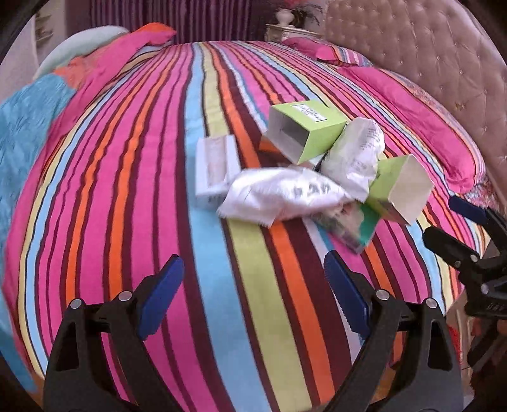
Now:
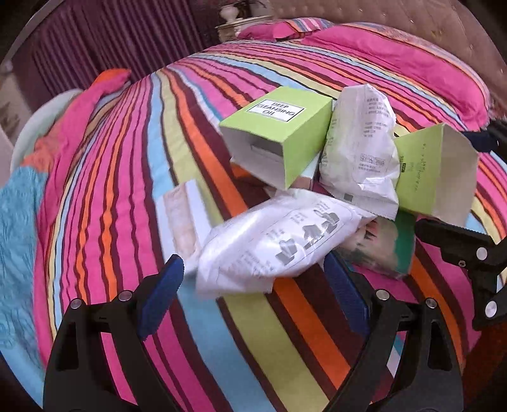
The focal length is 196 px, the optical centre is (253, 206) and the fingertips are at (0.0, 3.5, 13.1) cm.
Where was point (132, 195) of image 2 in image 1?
[163, 133]
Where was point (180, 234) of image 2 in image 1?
[215, 167]
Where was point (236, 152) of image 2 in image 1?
[270, 130]
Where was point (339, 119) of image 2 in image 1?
[346, 135]
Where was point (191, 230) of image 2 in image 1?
[224, 167]
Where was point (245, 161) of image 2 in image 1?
[274, 138]
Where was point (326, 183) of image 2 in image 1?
[323, 172]
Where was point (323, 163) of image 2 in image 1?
[325, 160]
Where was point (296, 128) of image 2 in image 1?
[320, 127]
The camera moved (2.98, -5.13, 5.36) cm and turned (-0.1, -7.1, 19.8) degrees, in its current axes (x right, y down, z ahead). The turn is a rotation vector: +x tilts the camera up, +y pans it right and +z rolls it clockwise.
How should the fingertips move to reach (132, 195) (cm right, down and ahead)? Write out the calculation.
In image 1: (163, 133)
Lens distortion: too large to triangulate
Depth by eye ~ 23.3 cm
Right of the camera ~ -16.8 cm
Down from the camera ~ -1.5 cm
Offset = (right, down, depth) - fingertips = (-16.8, -1.5, 23.3) - (0.0, 3.5, 13.1) = (-16.8, -5.0, 10.2) cm
Between the fingers? no
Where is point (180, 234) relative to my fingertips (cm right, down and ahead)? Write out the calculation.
In image 1: (215, 167)
Lens distortion: small
Corrected for the turn = (215, 167) rotated by (0.1, 7.1, -19.8) degrees = (229, 178)
Shift in y = 178 - 234 = -56 px
Pixels from centre = 178 - 206 = -28 px
Depth = (focal length * move down - pixels from centre * move ahead) / shift = (196 * (-5.13) - (-28) * 5.36) / (-56) = (-1005.48 - (-150.08)) / (-56) = -855.4 / (-56) = 15.3 cm
Right of the camera ~ -6.1 cm
Down from the camera ~ 2.4 cm
Offset = (right, down, depth) - fingertips = (-6.1, 2.4, 15.3) - (0.0, 3.5, 13.1) = (-6.1, -1.1, 2.2) cm
Between the fingers? no
